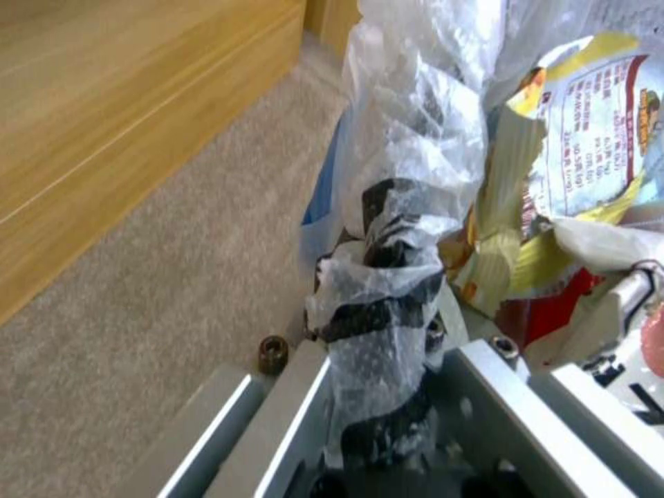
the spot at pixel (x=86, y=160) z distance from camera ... 0.342 metres
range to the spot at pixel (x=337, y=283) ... 0.100 metres
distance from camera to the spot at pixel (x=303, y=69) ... 0.629 metres
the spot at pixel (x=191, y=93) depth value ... 0.427 metres
